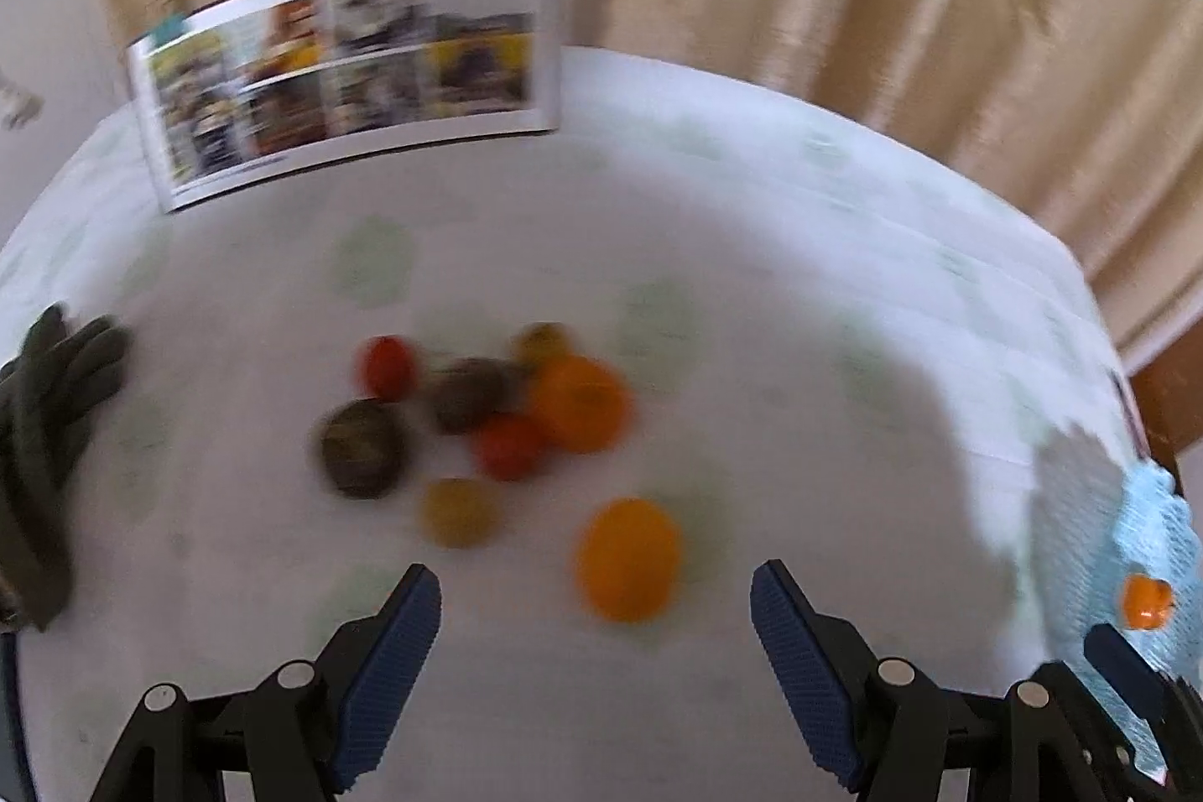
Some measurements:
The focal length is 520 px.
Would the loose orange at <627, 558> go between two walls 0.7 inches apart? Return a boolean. False
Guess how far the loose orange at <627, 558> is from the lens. It's 17 centimeters away.
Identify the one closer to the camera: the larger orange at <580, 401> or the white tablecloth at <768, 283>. The larger orange is closest.
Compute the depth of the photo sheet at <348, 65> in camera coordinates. Maybe 24 centimeters.
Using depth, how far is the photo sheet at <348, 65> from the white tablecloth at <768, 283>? 30 centimeters
